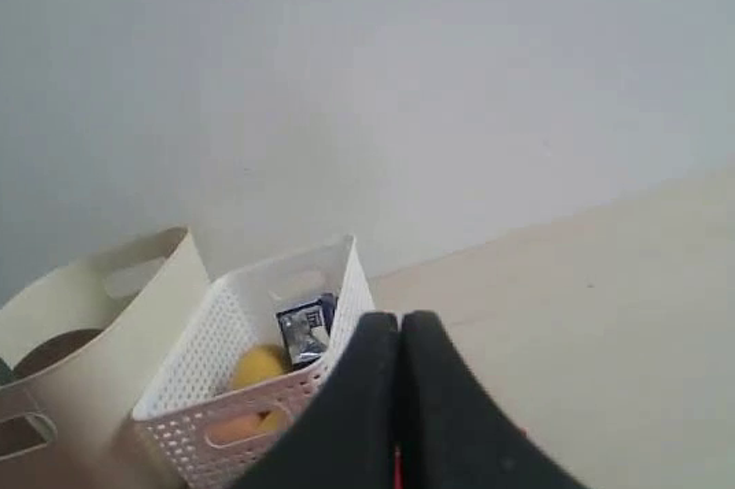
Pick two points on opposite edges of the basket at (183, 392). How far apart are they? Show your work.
True size ≈ 23.1 cm
Edge pixels: (175, 464), (332, 243)
Apparent size = √((332 − 175)² + (464 − 243)²) = 271 px
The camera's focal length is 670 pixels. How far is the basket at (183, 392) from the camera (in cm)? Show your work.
Distance = focal length × true size ÷ apparent size = 670 × 23.1 ÷ 271 = 57.1 cm
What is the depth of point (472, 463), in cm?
7.2
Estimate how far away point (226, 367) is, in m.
0.596
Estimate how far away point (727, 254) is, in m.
0.540
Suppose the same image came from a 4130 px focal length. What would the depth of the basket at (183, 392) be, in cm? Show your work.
Distance = focal length × true size ÷ apparent size = 4130 × 23.1 ÷ 271 = 352.0 cm
